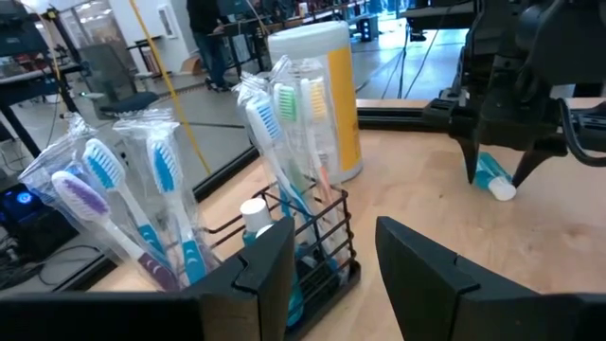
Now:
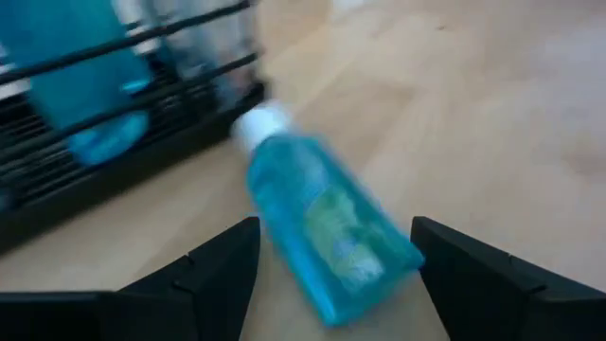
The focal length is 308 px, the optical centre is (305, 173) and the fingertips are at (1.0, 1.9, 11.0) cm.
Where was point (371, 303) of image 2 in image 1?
out of view
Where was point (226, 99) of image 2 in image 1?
[341, 277]
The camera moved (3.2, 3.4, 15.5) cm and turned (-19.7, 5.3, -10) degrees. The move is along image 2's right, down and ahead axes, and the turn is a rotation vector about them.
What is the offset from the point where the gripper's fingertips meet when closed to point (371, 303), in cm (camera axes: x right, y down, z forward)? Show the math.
In image 1: out of view, so can't triangulate
Depth ~ 9.0 cm
Right of the camera = (x - centre x) * depth / focal length = (371 - 305) * 9.0 / 308 = 1.9 cm
Down from the camera = (y - centre y) * depth / focal length = (303 - 173) * 9.0 / 308 = 3.8 cm
From the fingertips = (right, down, depth) - fingertips = (1.9, 3.8, 9.0) - (1.0, 1.9, 11.0) = (0.9, 1.9, -2.0) cm
If I closed now, would that point be between the fingertips? maybe
